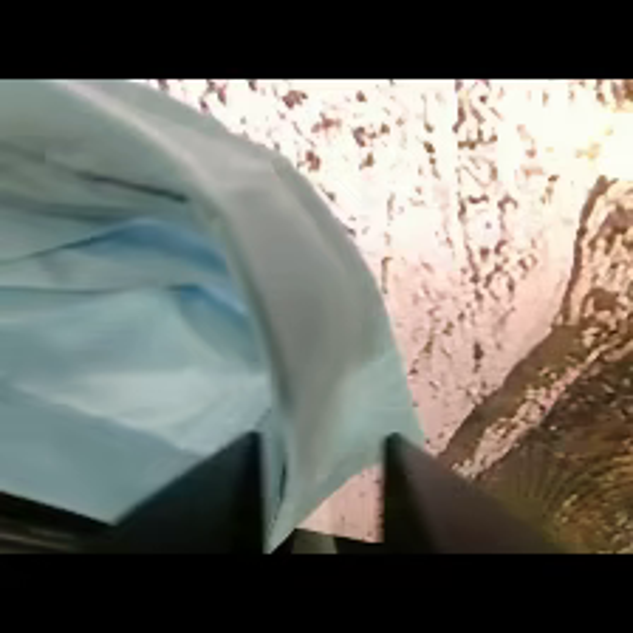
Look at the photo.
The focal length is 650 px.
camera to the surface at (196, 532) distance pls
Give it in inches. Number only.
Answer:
5
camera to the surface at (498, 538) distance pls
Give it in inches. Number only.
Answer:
4
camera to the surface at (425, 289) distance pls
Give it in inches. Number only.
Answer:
7
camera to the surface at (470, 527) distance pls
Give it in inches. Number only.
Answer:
5
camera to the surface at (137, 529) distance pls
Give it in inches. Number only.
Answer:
4
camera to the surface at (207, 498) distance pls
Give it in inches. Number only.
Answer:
5
